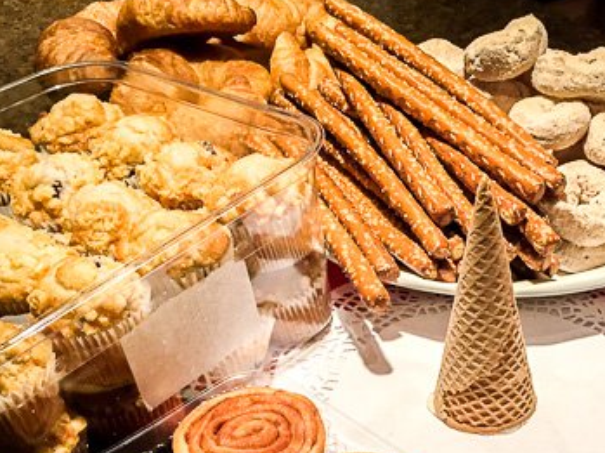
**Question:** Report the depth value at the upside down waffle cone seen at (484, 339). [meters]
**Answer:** roughly 0.633 meters

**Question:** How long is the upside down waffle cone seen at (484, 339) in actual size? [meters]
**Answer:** roughly 0.117 meters

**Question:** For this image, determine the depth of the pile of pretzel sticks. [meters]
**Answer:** roughly 0.738 meters

